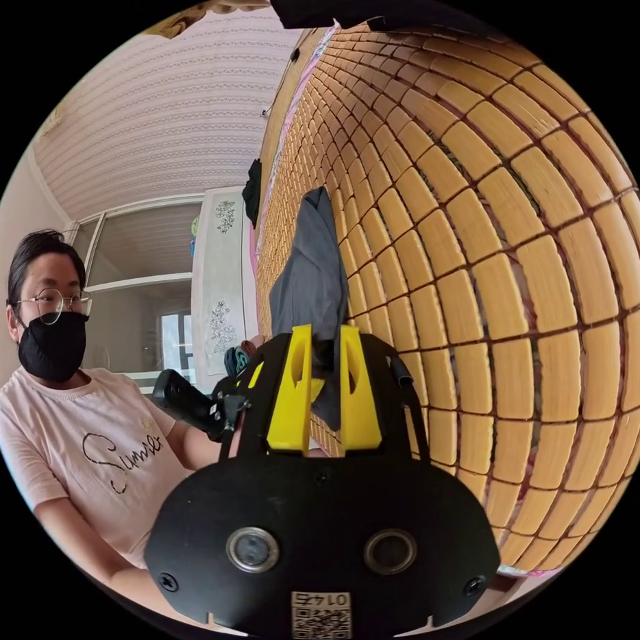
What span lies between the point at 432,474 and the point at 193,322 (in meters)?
1.712

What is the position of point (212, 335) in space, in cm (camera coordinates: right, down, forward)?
(-86.5, 11.7, 139.9)

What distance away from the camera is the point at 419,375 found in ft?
0.406

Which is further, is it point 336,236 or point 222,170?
point 222,170

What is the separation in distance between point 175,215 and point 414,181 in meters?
2.530

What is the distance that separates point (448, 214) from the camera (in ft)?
0.297

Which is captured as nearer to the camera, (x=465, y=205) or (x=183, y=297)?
(x=465, y=205)

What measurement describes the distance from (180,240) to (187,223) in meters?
0.215

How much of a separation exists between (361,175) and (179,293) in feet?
6.269

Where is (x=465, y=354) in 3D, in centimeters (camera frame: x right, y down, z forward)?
(8.4, 1.9, 9.1)

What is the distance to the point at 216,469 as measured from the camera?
4.2 centimetres

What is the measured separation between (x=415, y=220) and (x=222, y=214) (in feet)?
6.592

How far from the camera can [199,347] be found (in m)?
1.358

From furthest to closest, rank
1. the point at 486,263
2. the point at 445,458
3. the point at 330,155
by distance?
the point at 330,155
the point at 445,458
the point at 486,263

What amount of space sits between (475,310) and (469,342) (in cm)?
1.9

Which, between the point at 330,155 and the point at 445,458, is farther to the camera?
the point at 330,155

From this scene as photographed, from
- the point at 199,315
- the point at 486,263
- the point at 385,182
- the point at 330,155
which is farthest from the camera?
the point at 199,315

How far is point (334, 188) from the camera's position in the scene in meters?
0.219

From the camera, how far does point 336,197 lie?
21.5 cm

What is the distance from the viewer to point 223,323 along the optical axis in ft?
4.708

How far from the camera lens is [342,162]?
19.3cm

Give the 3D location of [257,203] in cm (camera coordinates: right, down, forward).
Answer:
(-46.0, -86.5, 123.8)

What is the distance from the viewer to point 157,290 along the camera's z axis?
56.87 inches
